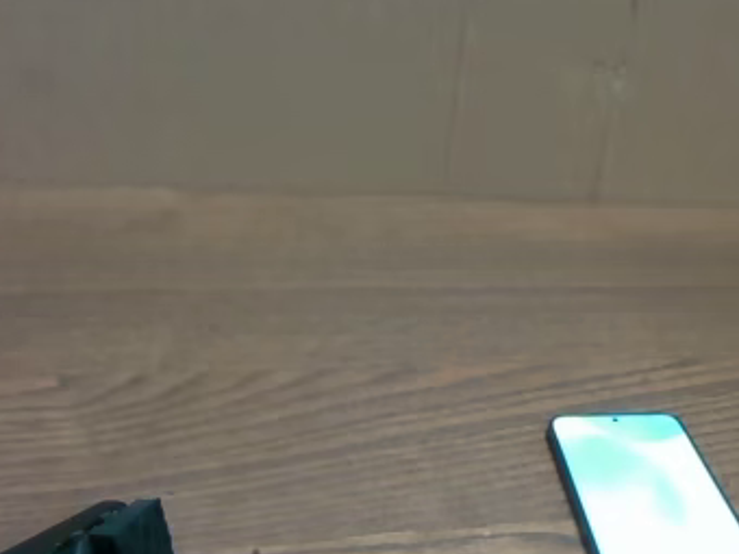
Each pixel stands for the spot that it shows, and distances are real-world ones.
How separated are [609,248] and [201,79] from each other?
0.350 m

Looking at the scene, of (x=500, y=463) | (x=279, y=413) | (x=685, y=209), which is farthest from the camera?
(x=685, y=209)

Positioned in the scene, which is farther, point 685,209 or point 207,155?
point 685,209

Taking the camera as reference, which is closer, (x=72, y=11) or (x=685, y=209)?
(x=72, y=11)

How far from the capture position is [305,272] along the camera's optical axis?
0.497 metres

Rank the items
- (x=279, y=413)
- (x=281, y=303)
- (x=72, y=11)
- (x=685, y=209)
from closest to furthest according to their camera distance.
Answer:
(x=279, y=413), (x=281, y=303), (x=72, y=11), (x=685, y=209)

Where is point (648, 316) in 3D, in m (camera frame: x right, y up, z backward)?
(0.195, -0.027, -0.471)

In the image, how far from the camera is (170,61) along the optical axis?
569 millimetres

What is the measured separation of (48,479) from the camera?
329 millimetres

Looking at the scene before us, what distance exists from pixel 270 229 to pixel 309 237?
3.2cm

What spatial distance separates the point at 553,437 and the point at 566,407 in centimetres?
3.6

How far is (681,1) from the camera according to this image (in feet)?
1.869

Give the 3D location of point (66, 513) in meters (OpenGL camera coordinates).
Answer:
(-0.123, -0.098, -0.312)

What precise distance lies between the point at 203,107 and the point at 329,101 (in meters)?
0.098

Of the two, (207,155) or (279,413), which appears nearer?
(279,413)

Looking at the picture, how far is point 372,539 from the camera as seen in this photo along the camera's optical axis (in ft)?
0.987

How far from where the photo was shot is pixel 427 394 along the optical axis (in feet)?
1.270

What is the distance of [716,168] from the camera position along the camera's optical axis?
644 mm

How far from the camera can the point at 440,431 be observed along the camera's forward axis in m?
0.362

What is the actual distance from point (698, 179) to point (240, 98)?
1.397 ft

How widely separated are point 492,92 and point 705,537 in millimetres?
412

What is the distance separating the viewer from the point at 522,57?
585mm

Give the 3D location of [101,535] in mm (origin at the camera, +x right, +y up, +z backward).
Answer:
(-30, -30, -86)
